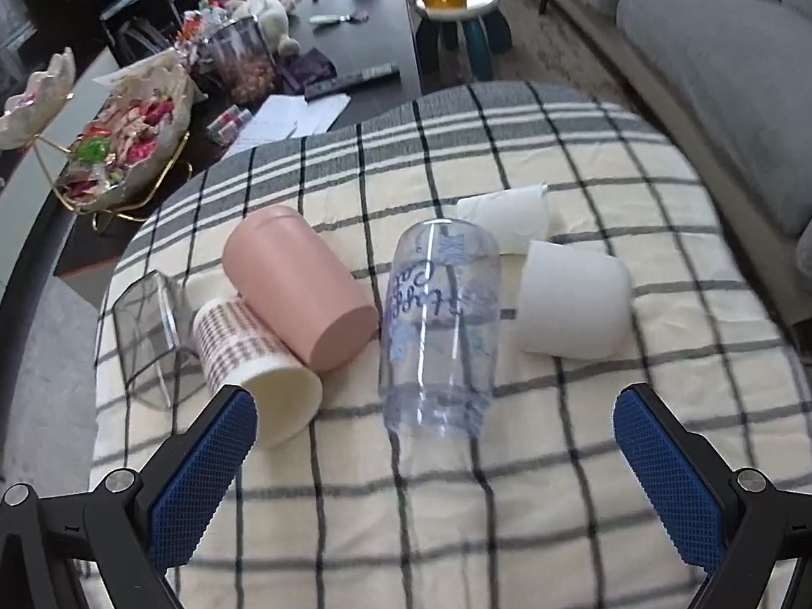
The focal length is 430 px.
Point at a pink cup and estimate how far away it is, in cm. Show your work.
Location: (285, 271)
Edges: (262, 319), (335, 255)
Apparent span = √((335 − 262)² + (319 − 255)²) = 97 px
True span ≈ 6.3 cm
Depth = focal length × true span ÷ apparent span = 430 × 6.3 ÷ 97 = 27.9 cm
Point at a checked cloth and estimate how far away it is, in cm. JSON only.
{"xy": [359, 563], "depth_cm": 21.1}
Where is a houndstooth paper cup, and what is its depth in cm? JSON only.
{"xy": [243, 353], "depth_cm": 23.1}
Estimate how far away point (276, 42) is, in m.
0.739
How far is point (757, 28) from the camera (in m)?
0.603
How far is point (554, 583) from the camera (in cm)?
18.8
